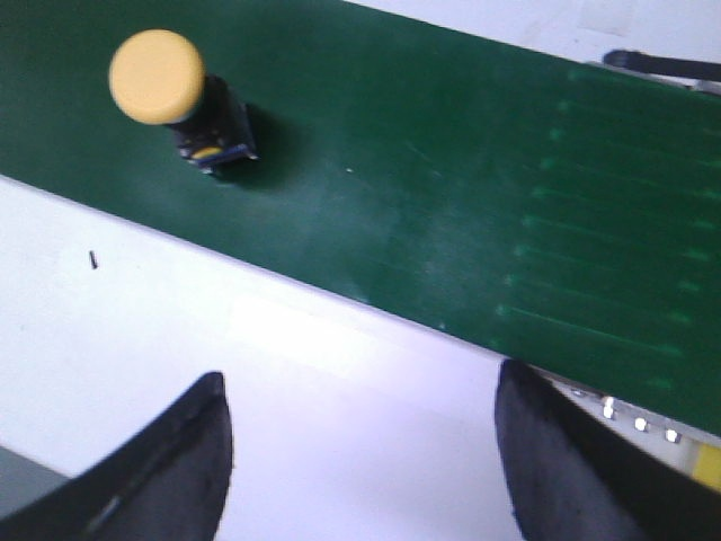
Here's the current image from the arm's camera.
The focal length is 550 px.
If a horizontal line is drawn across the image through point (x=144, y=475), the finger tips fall above it.
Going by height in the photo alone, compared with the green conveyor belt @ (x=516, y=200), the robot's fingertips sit lower.
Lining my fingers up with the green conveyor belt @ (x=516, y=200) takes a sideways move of 7.3 centimeters to the right.
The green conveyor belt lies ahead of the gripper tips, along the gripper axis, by 16.5 centimeters.
